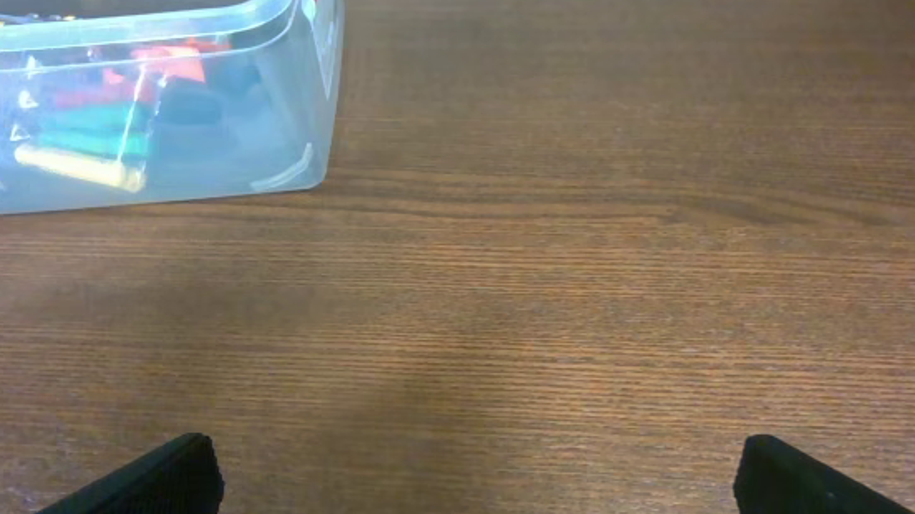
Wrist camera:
Q1. How far do I need to slide sideways to line up with the container at (146, 77)?
A1. Left 0.126 m.

Q2. In the end effector frame, what up/down move lines me up with the container at (146, 77)?
A2. Up 0.052 m.

Q3. depth of the container at (146, 77)
A3. 0.202 m.

